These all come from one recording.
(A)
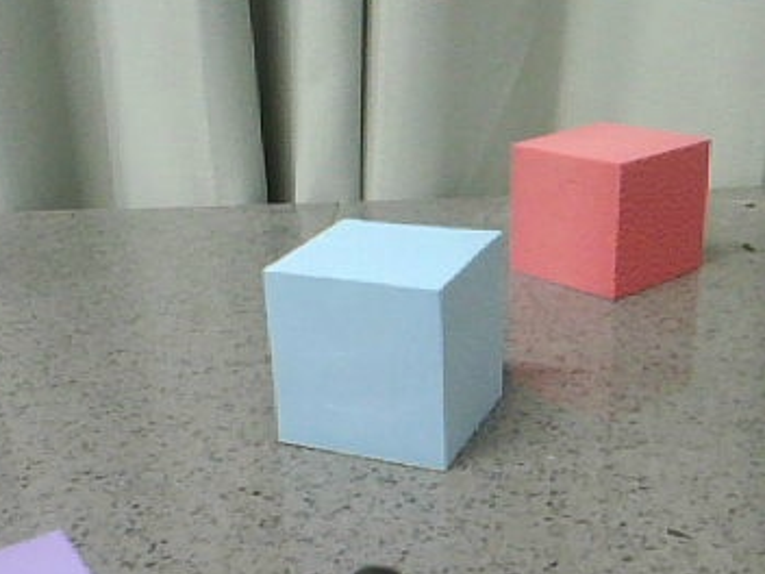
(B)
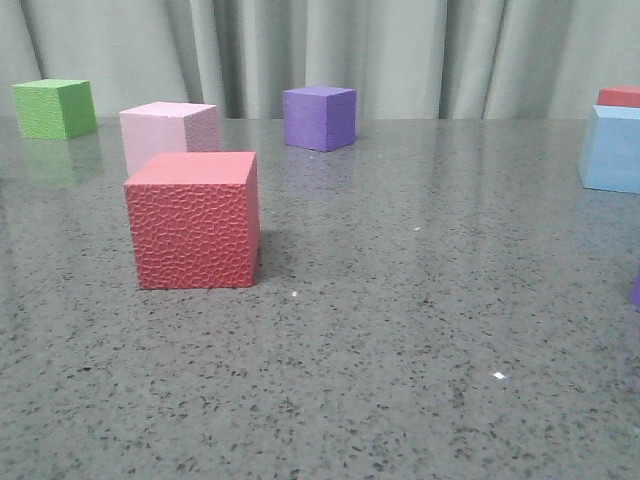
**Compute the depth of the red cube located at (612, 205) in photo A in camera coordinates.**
Roughly 44.7 centimetres.

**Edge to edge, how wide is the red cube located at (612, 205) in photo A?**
8.5 centimetres wide.

